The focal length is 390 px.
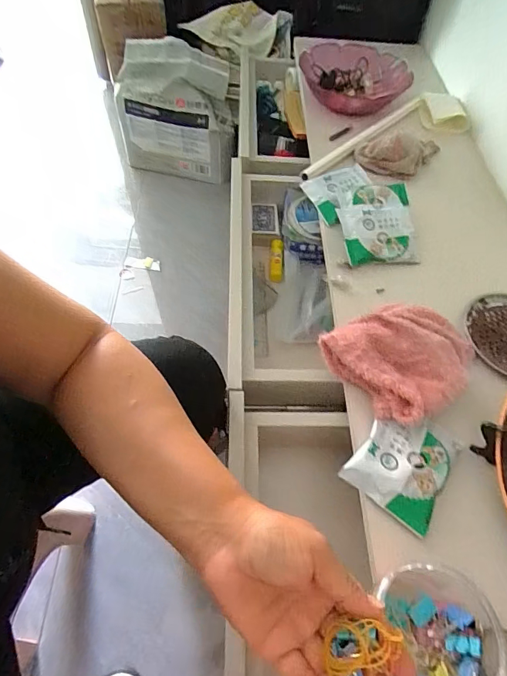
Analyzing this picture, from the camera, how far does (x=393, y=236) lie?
0.607 metres

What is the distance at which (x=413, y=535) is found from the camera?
0.397 meters

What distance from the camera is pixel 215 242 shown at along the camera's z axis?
3.836 feet

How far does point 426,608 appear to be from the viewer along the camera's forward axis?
0.346 m

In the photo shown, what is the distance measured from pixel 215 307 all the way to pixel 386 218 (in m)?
0.572

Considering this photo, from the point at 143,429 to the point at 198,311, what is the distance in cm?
80.5

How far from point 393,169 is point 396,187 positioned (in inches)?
3.70

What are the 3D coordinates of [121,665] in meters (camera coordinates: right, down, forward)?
(-0.222, 0.552, 0.658)

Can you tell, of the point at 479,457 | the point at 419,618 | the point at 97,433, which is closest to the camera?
the point at 97,433

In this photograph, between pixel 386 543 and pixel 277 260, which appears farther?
pixel 277 260

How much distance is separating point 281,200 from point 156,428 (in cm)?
61.3

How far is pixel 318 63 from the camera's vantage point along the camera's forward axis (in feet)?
2.833

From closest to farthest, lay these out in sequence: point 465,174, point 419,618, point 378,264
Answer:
point 419,618
point 378,264
point 465,174

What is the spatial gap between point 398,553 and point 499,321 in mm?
352

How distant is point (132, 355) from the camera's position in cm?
33.7

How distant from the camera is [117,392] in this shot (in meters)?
0.308

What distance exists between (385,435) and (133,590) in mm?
578

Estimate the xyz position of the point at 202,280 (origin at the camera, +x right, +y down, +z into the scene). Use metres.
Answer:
(-0.147, -0.163, 1.115)

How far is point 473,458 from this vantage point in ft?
1.452

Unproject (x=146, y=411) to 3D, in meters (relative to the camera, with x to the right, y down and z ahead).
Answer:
(-0.083, 0.057, 0.302)

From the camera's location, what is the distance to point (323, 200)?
648 mm

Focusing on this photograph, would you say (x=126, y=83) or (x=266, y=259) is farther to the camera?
(x=126, y=83)

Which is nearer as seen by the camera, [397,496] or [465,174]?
[397,496]
